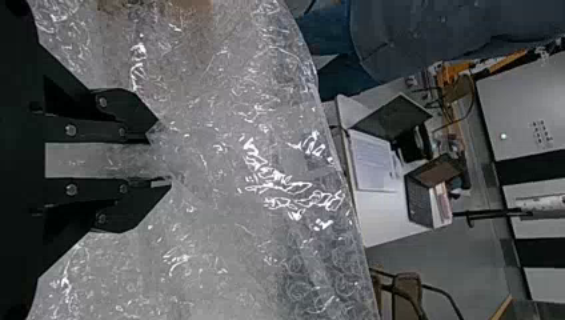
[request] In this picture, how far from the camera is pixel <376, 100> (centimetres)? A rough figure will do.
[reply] Around 332 centimetres
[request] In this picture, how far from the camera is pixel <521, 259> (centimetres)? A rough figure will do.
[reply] Around 743 centimetres
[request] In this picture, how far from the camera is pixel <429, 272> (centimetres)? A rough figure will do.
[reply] Around 338 centimetres
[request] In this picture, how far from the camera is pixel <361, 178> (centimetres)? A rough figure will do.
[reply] Around 110 centimetres
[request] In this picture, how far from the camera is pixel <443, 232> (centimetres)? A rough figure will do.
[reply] Around 407 centimetres
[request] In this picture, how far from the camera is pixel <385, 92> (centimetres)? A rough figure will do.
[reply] Around 359 centimetres
